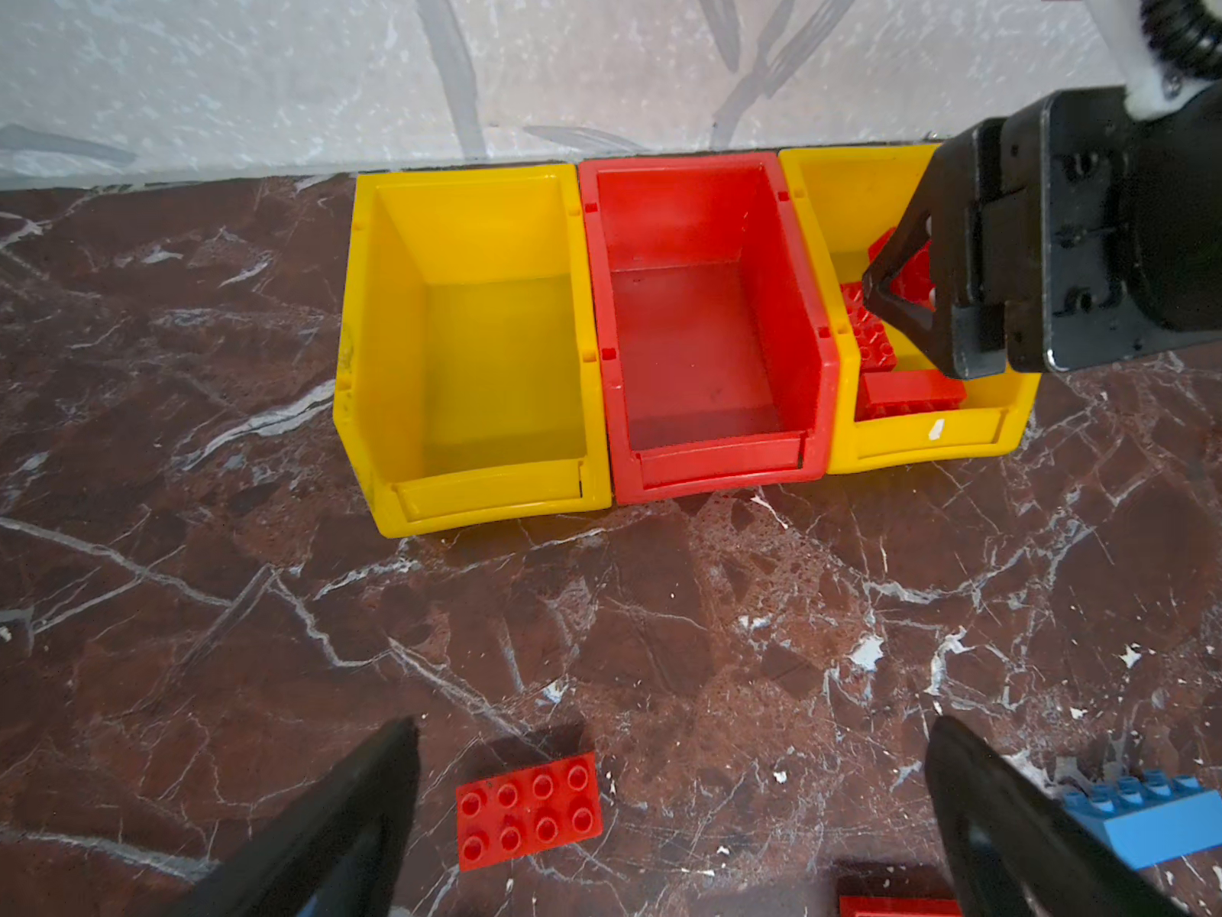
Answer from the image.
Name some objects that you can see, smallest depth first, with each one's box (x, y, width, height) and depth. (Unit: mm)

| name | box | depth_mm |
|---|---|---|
| red toy brick | [868, 229, 65, 81] | 218 |
| red toy brick | [457, 753, 146, 119] | 236 |
| red toy brick | [856, 370, 110, 50] | 309 |
| yellow plastic bin | [334, 165, 277, 372] | 326 |
| red toy brick | [841, 284, 56, 88] | 330 |
| yellow plastic bin | [780, 145, 259, 328] | 340 |
| red plastic bin | [579, 153, 259, 351] | 346 |

